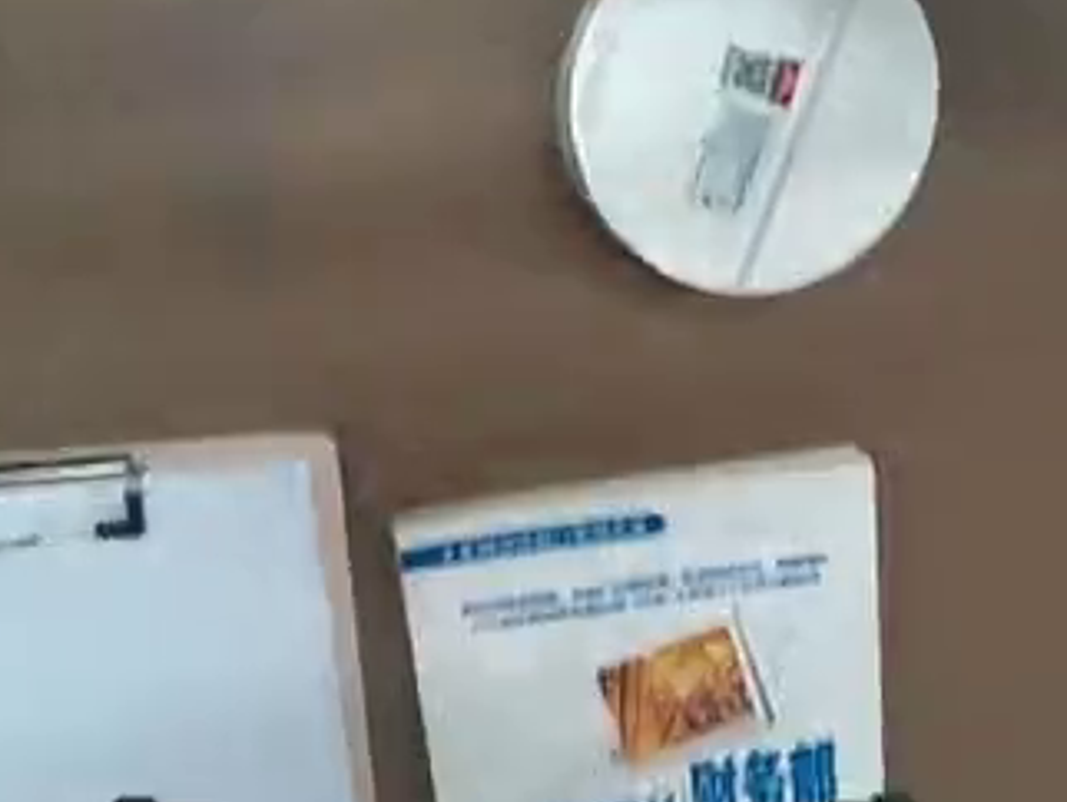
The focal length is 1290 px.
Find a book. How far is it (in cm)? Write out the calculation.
Location: (651, 773)
Edges: (435, 800), (884, 732)
Size in the image = √((884 - 435)² + (800 - 732)²) = 454 px
Real size ≈ 17.0 cm
Depth = focal length · real size / size in the image = 1290 · 17.0 / 454 = 48.3 cm
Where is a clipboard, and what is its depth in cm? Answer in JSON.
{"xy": [28, 773], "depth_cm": 44.5}
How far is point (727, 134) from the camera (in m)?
0.40
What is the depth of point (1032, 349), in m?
0.47
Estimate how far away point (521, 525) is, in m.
0.44
